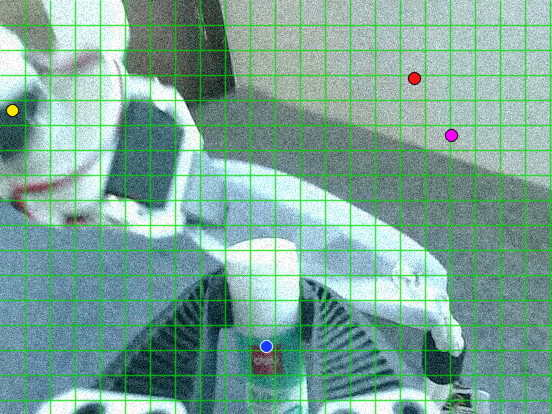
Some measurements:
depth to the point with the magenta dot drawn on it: 48.8 centimeters
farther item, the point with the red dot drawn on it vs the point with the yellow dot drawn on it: The point with the red dot drawn on it
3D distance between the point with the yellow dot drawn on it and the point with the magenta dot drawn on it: 48.0 centimeters
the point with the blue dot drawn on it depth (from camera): 11.6 centimeters
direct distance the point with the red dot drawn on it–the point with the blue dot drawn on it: 44.8 centimeters
